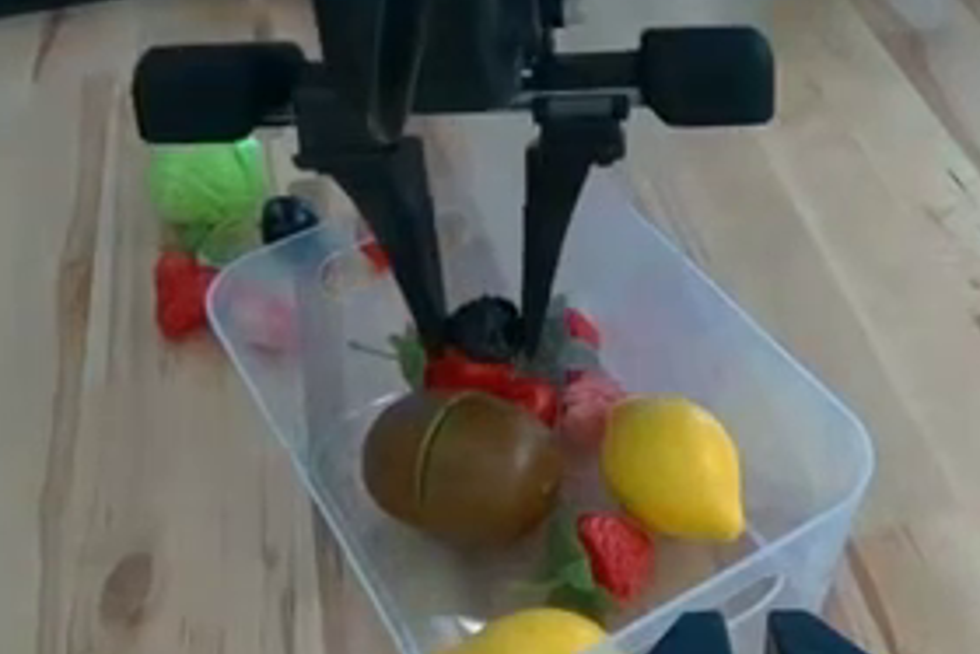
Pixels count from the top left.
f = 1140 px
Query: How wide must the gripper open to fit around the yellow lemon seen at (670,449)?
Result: 4.1 centimeters
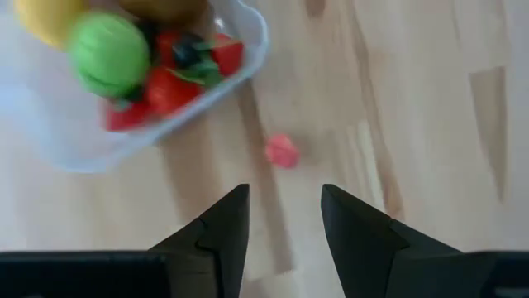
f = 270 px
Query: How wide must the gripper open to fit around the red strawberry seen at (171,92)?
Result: 3.0 centimeters
